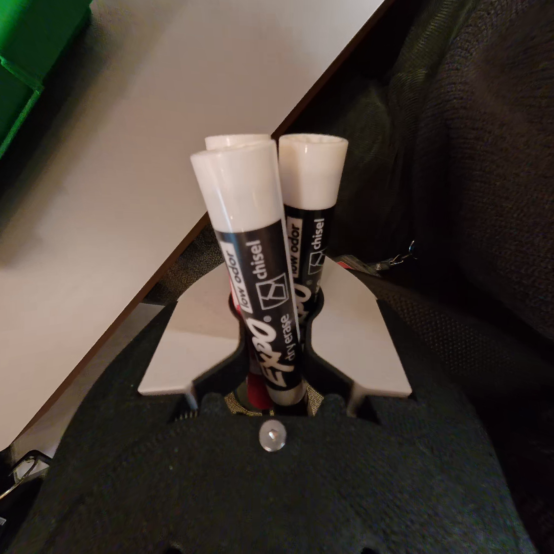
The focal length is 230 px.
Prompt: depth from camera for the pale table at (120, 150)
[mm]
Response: around 159 mm

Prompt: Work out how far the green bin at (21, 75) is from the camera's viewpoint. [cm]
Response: around 11.3 cm

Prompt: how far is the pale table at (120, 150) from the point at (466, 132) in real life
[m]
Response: around 0.248 m

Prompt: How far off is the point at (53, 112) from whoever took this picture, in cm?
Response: around 15.0 cm

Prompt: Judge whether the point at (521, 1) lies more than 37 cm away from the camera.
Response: no

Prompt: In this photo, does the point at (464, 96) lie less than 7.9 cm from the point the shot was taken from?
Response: no

